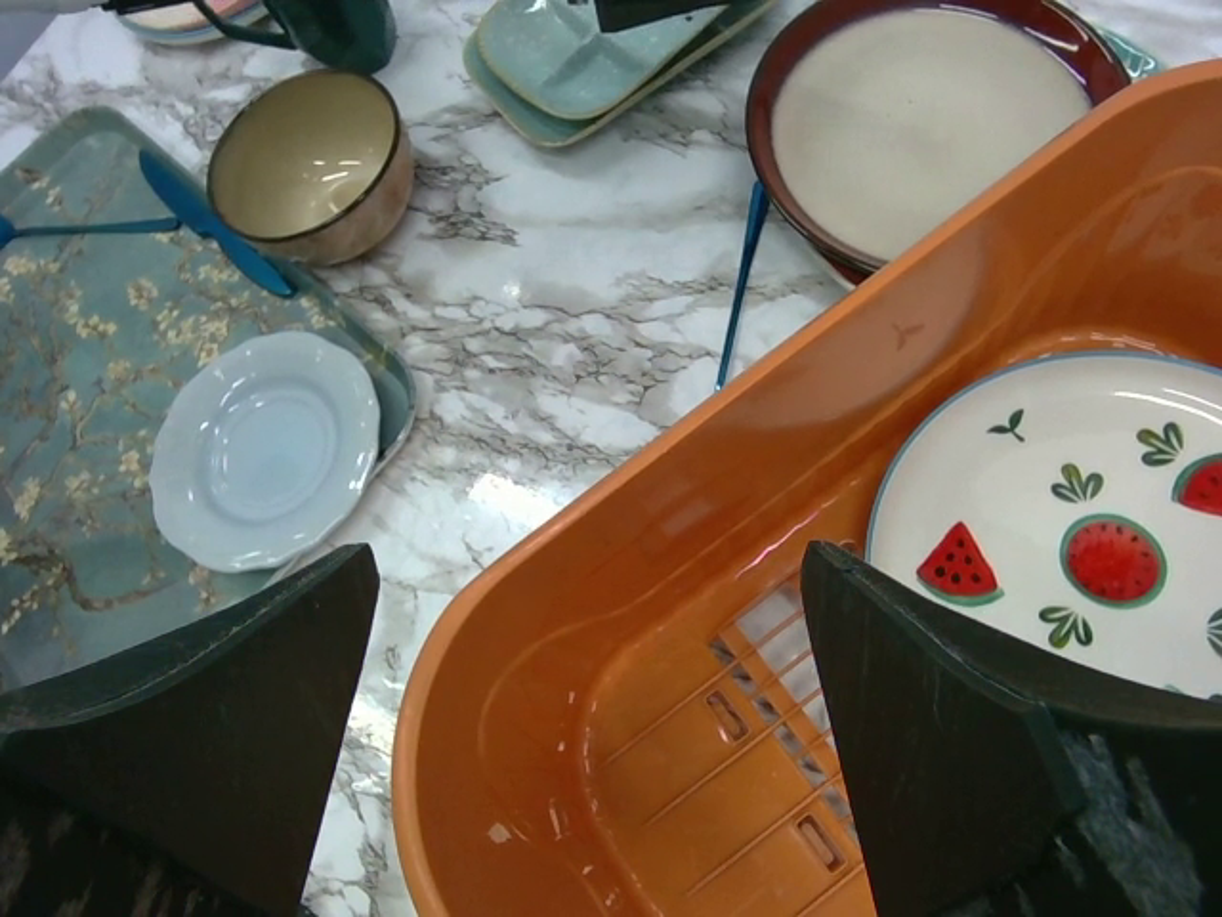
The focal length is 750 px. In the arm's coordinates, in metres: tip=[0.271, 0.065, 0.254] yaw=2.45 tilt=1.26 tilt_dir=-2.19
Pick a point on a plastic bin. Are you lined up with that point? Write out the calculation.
Plastic bin: at (613, 746)
Where the gripper would land, going straight down: (699, 674)
Offset right in the image ≈ -0.041 m
Offset up in the image ≈ -0.030 m
Image right, in the arm's axes = (cos(yaw), sin(yaw)) = (cos(2.45), sin(2.45)) = (-0.770, 0.638)
Image up, in the arm's axes = (-sin(yaw), cos(yaw)) = (-0.638, -0.770)
Move = offset right × image right + offset up × image up = -0.041 × (-0.770, 0.638) + (-0.030) × (-0.638, -0.770) = (0.051, -0.003) m
New position = tip + move = (0.271, 0.065) + (0.051, -0.003) = (0.322, 0.062) m
Length of the move = √(0.051² + (-0.003)²) = 0.051 m
Lined up (within 0.02 m)? 0.051 ≥ 0.02, so no
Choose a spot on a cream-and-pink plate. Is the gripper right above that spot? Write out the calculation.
Cream-and-pink plate: at (1051, 507)
Where the gripper would land, going straight down: (699, 674)
Offset right in the image ≈ 0.161 m
Offset up in the image ≈ 0.066 m
Image right, in the arm's axes = (cos(yaw), sin(yaw)) = (cos(2.45), sin(2.45)) = (-0.770, 0.638)
Image up, in the arm's axes = (-sin(yaw), cos(yaw)) = (-0.638, -0.770)
Move = offset right × image right + offset up × image up = 0.161 × (-0.770, 0.638) + 0.066 × (-0.638, -0.770) = (-0.166, 0.052) m
New position = tip + move = (0.271, 0.065) + (-0.166, 0.052) = (0.105, 0.117) m
Length of the move = √((-0.166)² + 0.052²) = 0.174 m
Lined up (within 0.02 m)? 0.174 ≥ 0.02, so no
